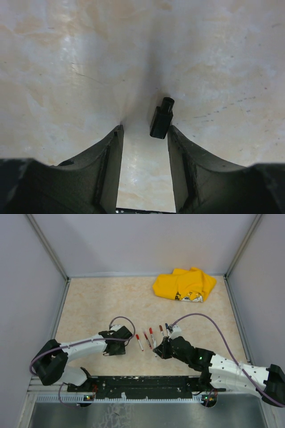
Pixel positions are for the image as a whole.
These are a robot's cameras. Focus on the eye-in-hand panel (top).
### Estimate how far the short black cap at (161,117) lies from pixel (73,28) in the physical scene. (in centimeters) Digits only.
8.8

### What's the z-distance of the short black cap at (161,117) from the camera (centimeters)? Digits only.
13.8

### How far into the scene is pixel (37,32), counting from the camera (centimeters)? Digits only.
11.6

